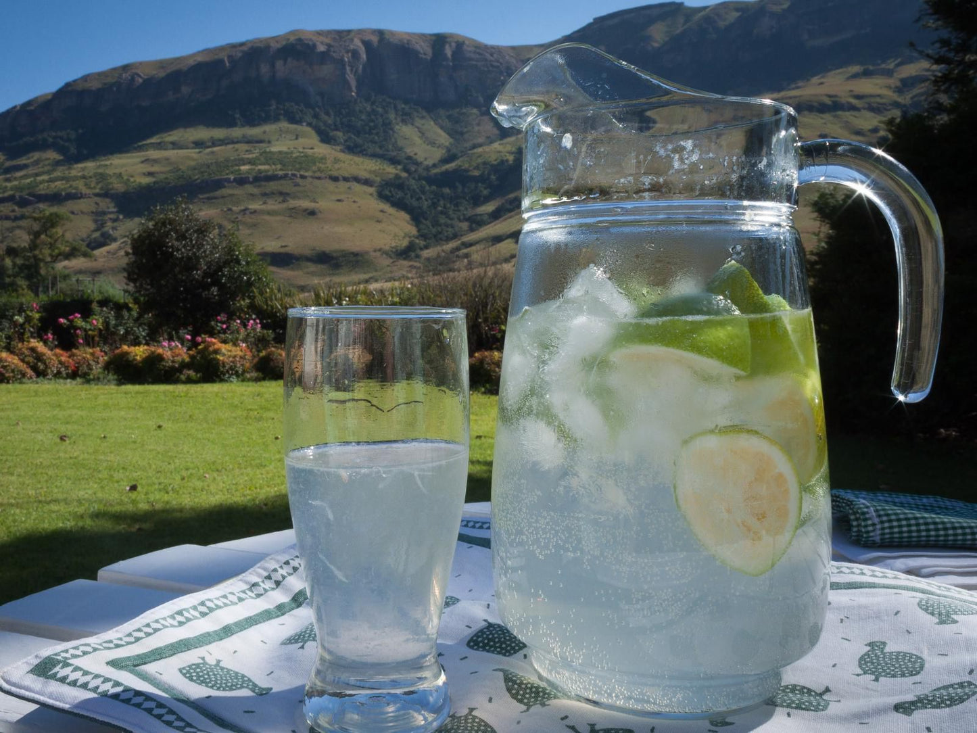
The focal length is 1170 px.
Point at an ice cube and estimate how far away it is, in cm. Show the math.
Location: (598, 295)
Opposite edges: (570, 282), (636, 313)
Apparent size = √((636 − 570)² + (313 − 282)²) = 73 px
Actual size ≈ 2.6 cm
Distance = focal length × actual size ÷ apparent size = 1170 × 2.6 ÷ 73 = 41.7 cm
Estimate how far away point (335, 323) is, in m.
0.410
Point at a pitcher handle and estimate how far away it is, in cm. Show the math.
Location: (907, 241)
Opposite edges: (858, 144), (928, 392)
Apparent size = √((928 − 858)² + (392 − 144)²) = 258 px
Actual size ≈ 10.1 cm
Distance = focal length × actual size ÷ apparent size = 1170 × 10.1 ÷ 258 = 45.8 cm
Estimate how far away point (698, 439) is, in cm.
39.8
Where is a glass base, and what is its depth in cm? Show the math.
Location: (658, 689)
Opposite edges: (539, 673), (770, 697)
Apparent size = √((770 − 539)² + (697 − 673)²) = 232 px
Actual size ≈ 8.1 cm
Distance = focal length × actual size ÷ apparent size = 1170 × 8.1 ÷ 232 = 40.8 cm
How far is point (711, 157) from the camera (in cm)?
41.8
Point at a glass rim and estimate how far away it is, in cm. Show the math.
Location: (376, 312)
Opposite edges: (288, 312), (464, 312)
Apparent size = 464 − 288 = 176 px
Actual size ≈ 6.2 cm
Distance = focal length × actual size ÷ apparent size = 1170 × 6.2 ÷ 176 = 41.2 cm
